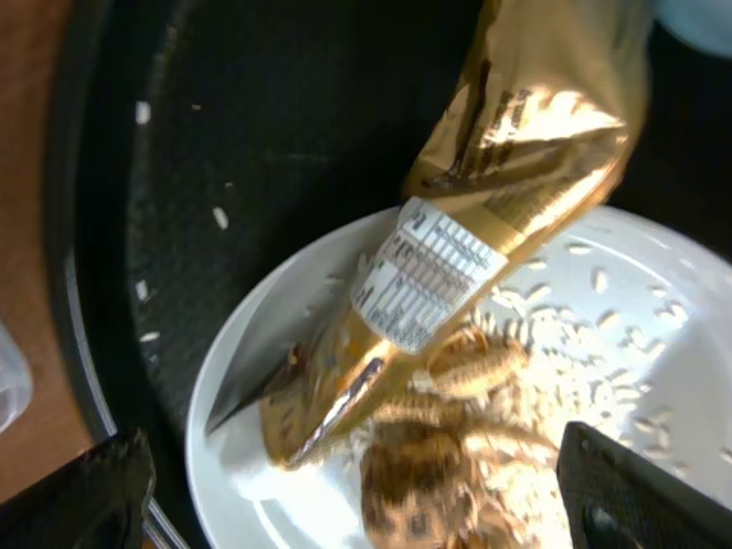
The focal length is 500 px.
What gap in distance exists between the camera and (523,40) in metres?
0.100

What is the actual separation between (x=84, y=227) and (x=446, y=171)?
0.364 ft

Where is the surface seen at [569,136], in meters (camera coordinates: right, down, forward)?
(0.042, -0.028, 0.102)

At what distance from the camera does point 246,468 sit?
0.169 metres

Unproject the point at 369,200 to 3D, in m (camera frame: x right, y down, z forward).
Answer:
(0.001, -0.022, 0.145)

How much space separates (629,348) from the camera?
142mm

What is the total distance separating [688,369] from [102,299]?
18.0 centimetres

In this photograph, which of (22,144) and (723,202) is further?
(22,144)

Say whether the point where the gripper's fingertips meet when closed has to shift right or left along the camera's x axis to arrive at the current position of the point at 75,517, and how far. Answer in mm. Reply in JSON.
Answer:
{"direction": "left", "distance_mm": 39}

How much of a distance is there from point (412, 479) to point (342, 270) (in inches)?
2.57

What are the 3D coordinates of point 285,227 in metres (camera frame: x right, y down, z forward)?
(-0.025, -0.014, 0.151)

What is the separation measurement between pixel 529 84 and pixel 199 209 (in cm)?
10.1

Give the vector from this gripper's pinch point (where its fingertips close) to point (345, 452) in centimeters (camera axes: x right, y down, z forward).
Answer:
(-0.5, 2.8, 7.6)

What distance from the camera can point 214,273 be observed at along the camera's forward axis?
15.9 centimetres

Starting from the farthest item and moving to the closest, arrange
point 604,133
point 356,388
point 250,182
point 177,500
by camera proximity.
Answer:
point 177,500, point 250,182, point 356,388, point 604,133

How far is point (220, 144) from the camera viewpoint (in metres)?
0.145

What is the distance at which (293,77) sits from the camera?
0.137 m

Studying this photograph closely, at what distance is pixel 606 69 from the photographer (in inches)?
3.91

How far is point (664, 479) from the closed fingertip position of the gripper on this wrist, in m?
0.051

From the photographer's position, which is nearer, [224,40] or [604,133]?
[604,133]

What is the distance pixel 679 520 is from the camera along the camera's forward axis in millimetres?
62

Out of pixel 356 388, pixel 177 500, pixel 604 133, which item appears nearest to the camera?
pixel 604 133

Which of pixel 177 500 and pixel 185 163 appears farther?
pixel 177 500

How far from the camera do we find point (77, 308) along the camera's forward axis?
152mm

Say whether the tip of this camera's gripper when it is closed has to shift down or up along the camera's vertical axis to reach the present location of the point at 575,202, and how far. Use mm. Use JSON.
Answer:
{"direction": "up", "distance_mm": 49}

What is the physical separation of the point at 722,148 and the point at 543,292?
0.190 ft
